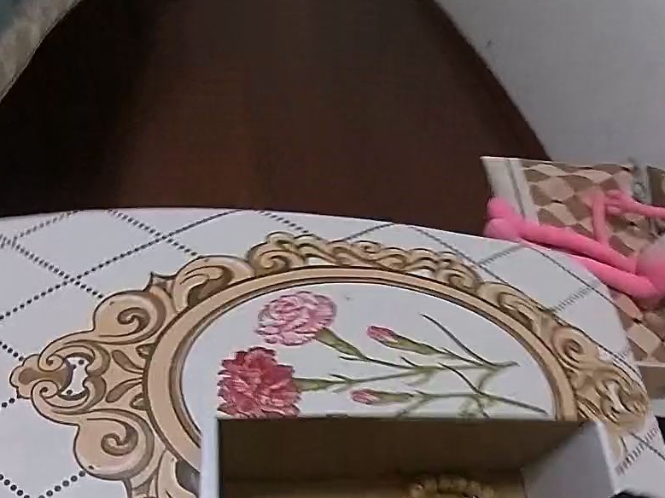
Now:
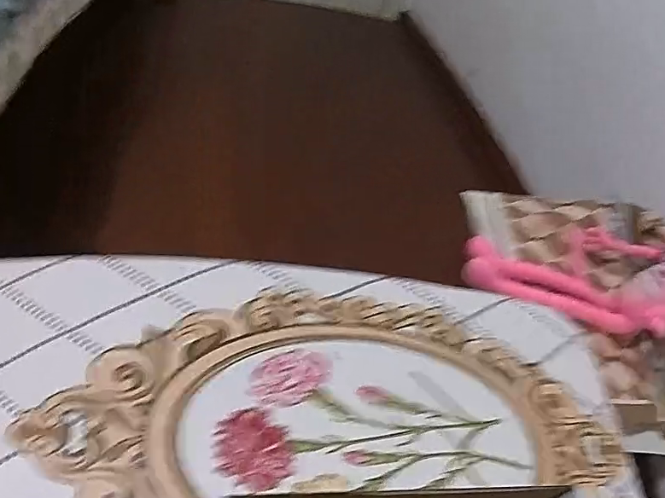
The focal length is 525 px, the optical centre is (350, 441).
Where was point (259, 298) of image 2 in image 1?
[266, 243]
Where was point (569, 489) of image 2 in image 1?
[591, 427]
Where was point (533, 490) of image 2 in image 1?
[553, 425]
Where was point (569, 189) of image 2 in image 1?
[589, 154]
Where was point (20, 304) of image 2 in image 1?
[26, 256]
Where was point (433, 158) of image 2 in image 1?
[452, 126]
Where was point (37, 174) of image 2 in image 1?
[53, 152]
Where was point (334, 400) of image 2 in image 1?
[343, 339]
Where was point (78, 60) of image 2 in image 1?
[90, 41]
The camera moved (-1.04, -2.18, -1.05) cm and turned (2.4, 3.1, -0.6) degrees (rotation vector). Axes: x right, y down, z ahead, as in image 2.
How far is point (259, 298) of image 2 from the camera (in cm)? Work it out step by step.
Same point in image 1: (266, 243)
Lens distortion: too large to triangulate
Estimated depth: about 32.5 cm
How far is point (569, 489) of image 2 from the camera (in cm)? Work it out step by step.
Same point in image 1: (591, 427)
Lens distortion: too large to triangulate
Estimated depth: about 25.0 cm
